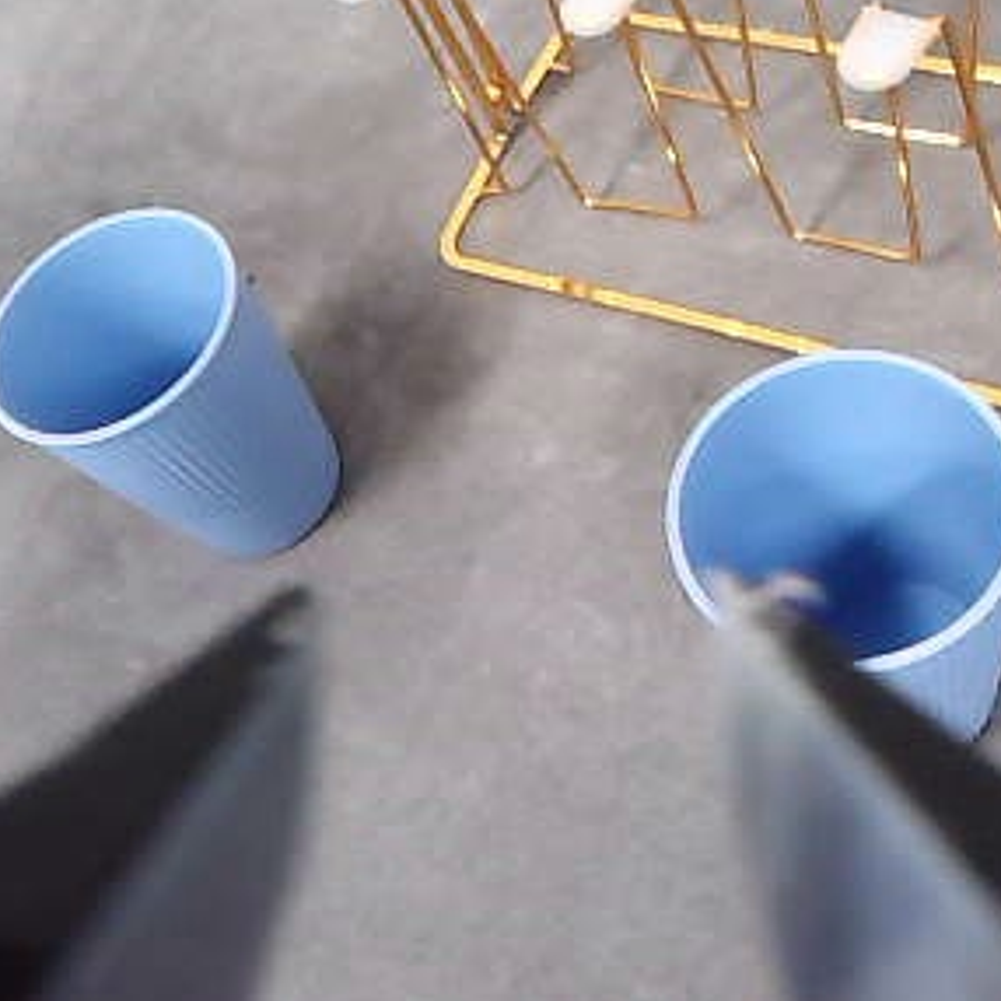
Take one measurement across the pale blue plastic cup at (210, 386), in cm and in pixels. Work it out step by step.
True size ≈ 11.7 cm
Edges: (22, 277), (337, 460)
Size in pixels = √((337 − 22)² + (460 − 277)²) = 364 px
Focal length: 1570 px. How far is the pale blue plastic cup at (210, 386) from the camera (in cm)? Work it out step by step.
Depth = focal length × true size ÷ size in pixels = 1570 × 11.7 ÷ 364 = 50.5 cm
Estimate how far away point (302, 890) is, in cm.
46.5
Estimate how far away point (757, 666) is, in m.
0.12
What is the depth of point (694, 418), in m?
0.51
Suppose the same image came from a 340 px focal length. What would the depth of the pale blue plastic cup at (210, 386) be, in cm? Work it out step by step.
Depth = focal length × true size ÷ size in pixels = 340 × 11.7 ÷ 364 = 10.9 cm
